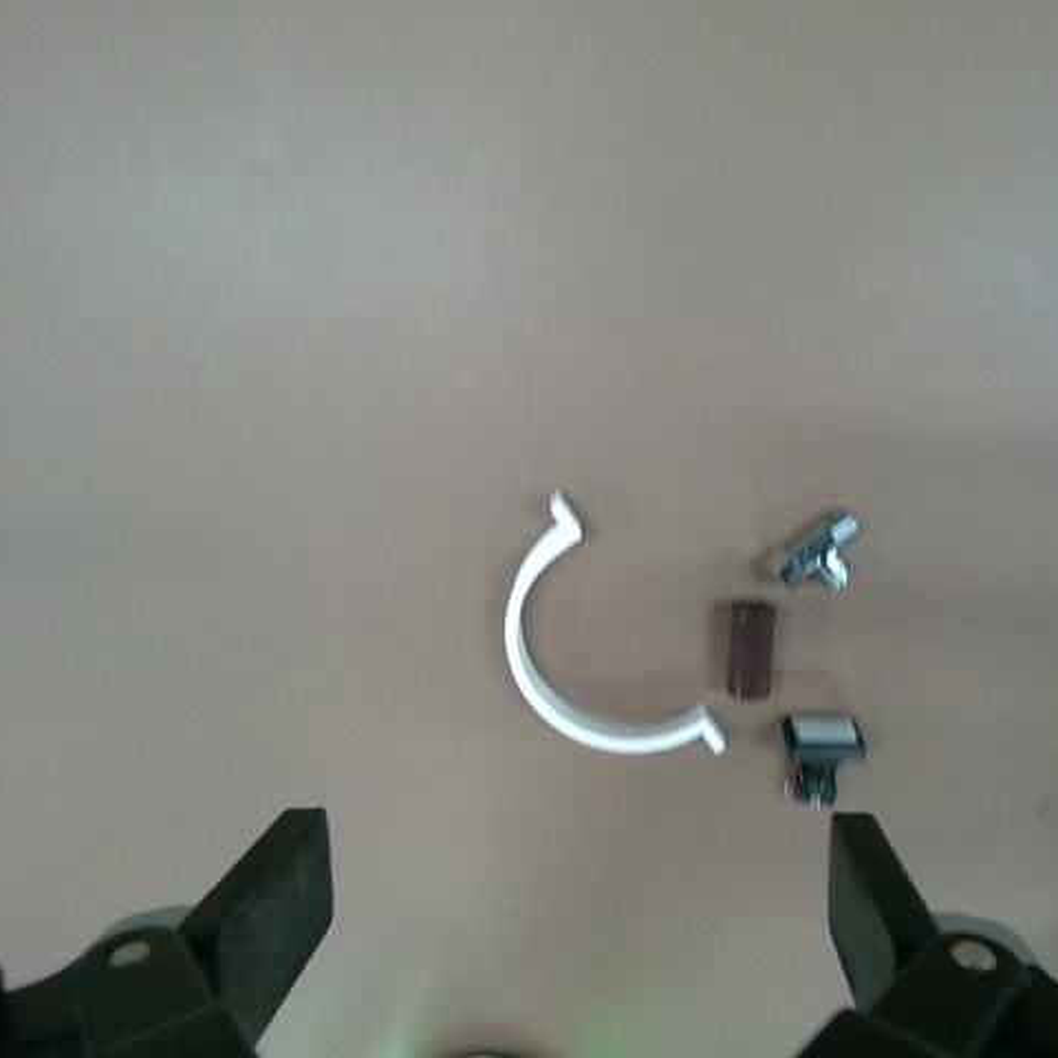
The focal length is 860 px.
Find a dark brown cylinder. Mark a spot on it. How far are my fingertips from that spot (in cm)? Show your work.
Where the fingertips would meet: pixel (579, 861), depth ≈ 16.4 cm
Dark brown cylinder: pixel (750, 616), depth ≈ 54.0 cm
Forward = object depth - fingertip depth = 54.0 - 16.4 = 37.6 cm
Right of the fingertips ≈ 8.5 cm
Down from the fingertips ≈ -1.3 cm
Total distance = √(forward² + right² + down²) = √(37.6² + 8.5² + (-1.3)²) = 38.6 cm
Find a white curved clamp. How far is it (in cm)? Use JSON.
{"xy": [594, 732], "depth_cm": 56.4}
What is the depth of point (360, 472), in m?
0.54
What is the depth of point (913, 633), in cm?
57.2
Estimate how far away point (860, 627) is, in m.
0.57
